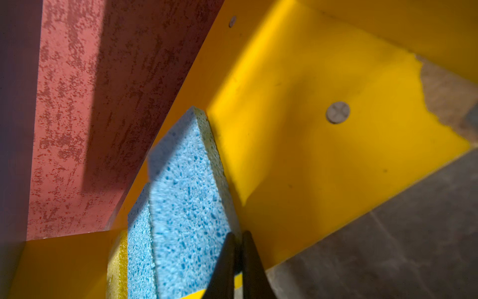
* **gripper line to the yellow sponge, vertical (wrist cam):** down: 15.4 cm
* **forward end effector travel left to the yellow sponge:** 6.2 cm
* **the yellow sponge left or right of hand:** left
